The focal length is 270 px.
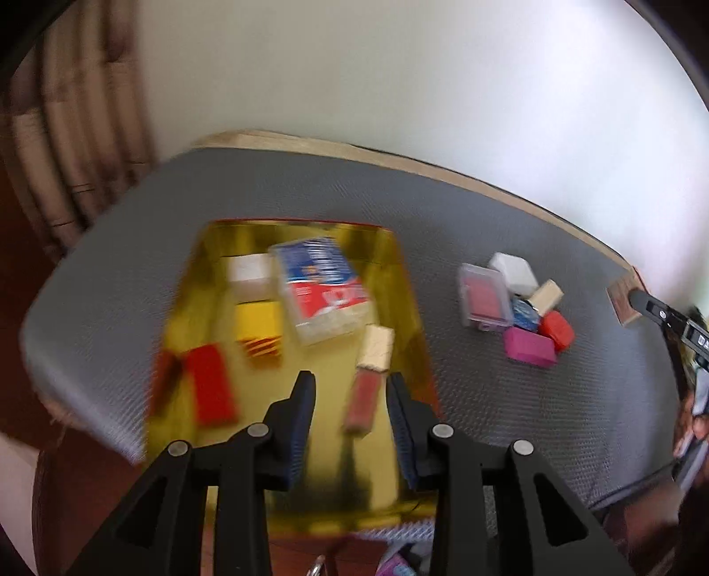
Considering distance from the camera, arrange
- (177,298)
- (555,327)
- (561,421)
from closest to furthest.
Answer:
(177,298) < (561,421) < (555,327)

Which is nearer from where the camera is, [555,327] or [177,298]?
[177,298]

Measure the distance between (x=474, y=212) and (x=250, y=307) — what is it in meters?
0.367

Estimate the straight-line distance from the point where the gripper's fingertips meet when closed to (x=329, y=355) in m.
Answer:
0.086

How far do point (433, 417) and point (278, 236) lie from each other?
0.208 meters

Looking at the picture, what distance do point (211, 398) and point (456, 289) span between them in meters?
0.253

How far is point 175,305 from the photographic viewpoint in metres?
0.169

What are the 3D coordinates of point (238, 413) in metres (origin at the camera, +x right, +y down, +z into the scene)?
(-0.081, 0.079, 0.176)

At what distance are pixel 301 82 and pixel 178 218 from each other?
1.186 feet

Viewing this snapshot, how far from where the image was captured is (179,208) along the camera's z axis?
1.006 feet

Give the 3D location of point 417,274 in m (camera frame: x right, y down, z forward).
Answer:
(0.072, -0.032, 0.283)

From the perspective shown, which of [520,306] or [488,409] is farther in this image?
[520,306]

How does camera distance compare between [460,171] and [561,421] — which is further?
[460,171]

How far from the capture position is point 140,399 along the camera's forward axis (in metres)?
0.163

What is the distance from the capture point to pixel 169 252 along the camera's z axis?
25.6cm

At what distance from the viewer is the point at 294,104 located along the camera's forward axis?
43.4 cm

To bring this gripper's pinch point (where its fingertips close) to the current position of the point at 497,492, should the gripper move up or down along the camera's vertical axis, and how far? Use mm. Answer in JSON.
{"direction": "down", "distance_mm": 25}

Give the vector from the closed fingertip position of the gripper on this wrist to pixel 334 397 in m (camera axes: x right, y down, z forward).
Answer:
(-0.012, 0.035, 0.066)

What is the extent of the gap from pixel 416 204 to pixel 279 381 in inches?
12.05

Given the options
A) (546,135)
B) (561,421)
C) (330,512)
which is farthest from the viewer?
(546,135)

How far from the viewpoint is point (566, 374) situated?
9.09 inches

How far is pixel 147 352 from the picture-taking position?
0.187 metres

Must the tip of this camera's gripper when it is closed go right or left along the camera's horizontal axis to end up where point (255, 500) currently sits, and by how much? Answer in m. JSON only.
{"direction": "left", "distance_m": 0.024}

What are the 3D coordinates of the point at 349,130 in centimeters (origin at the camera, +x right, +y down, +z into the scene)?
(-0.1, -35.1, 46.9)

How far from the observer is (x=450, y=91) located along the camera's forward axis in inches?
14.24

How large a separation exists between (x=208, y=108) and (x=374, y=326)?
24.62 inches

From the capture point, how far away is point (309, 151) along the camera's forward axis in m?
0.436
